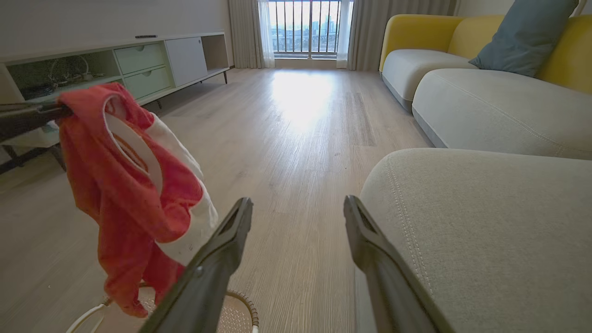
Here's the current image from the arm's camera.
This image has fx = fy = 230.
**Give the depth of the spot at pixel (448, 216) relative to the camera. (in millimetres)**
roughly 291 millimetres

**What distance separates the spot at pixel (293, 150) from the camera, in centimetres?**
roughly 121.5 centimetres

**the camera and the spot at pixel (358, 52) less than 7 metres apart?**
yes

